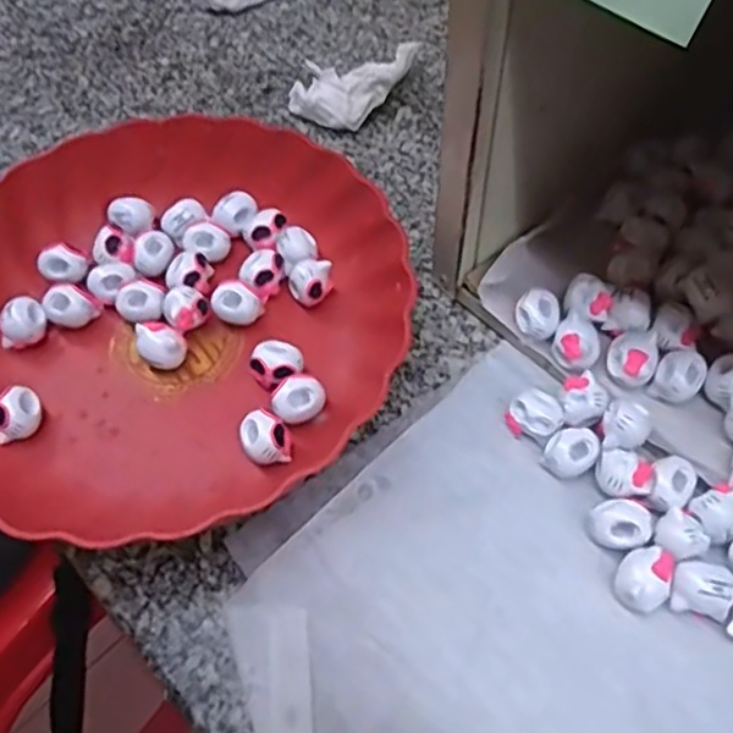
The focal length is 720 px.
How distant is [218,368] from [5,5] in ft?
1.358

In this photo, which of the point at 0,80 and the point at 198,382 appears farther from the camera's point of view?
the point at 0,80

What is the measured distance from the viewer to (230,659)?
30.2 cm

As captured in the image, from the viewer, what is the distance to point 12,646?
57.4 centimetres

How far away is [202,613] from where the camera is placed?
312mm

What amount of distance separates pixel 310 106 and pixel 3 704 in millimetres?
527

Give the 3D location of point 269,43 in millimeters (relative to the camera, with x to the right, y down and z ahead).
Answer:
(-72, -238, 533)

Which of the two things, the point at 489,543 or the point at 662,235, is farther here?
the point at 662,235

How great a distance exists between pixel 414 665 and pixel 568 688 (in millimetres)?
62

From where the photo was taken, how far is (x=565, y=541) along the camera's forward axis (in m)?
0.321

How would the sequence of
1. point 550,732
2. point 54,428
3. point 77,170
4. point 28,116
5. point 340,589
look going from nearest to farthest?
point 550,732
point 340,589
point 54,428
point 77,170
point 28,116

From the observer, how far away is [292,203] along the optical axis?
40.9 centimetres

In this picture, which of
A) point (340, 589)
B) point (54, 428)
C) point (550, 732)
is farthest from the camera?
point (54, 428)

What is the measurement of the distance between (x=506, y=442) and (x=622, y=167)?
174 millimetres

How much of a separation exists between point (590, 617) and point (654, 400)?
0.340 feet

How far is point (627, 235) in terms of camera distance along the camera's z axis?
378 millimetres

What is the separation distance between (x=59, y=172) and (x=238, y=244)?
0.353 feet

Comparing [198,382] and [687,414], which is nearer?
[687,414]

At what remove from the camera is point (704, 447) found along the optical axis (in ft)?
1.053

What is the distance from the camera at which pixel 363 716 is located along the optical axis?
0.283 m

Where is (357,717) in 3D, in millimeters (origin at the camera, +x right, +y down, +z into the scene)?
(-4, 137, 283)

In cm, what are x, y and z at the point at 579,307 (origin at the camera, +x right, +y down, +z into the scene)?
(10.3, -2.9, 34.8)

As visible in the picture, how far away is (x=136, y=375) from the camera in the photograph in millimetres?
377
